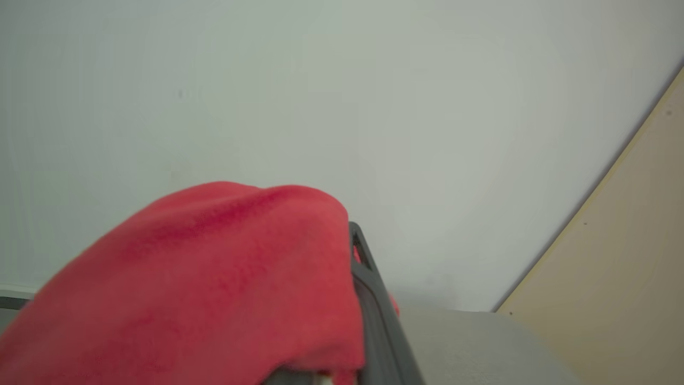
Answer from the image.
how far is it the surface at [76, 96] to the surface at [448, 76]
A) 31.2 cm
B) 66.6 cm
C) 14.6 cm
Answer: B
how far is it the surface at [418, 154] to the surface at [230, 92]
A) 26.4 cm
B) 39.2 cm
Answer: B
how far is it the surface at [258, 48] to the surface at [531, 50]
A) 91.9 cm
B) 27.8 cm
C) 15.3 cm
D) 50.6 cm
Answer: D
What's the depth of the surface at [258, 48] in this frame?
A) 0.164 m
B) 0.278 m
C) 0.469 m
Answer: C
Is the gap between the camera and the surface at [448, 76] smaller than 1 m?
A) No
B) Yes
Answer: B
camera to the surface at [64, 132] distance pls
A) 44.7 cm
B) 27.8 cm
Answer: A
